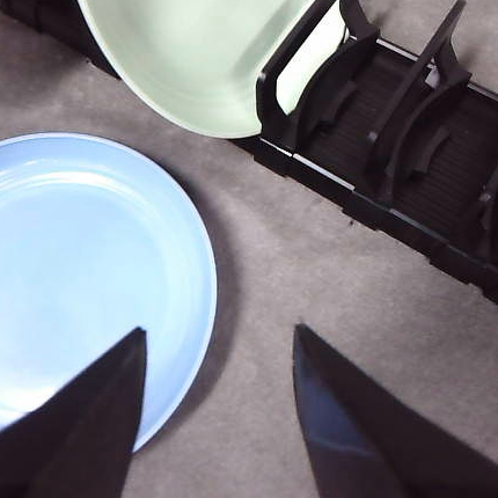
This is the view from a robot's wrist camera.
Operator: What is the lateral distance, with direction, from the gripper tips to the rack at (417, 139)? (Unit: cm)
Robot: 12.1 cm right
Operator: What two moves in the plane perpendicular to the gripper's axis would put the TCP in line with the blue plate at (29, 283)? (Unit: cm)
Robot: 11.2 cm left and 7.6 cm down
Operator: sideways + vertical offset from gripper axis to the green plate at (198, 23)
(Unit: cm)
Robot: 1.2 cm left and 6.8 cm up
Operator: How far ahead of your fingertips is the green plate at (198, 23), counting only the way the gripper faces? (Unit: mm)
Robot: around 219 mm
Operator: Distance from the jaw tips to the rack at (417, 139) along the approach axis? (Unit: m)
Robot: around 0.209 m
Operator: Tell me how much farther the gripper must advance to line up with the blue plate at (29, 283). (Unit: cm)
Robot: around 17.1 cm
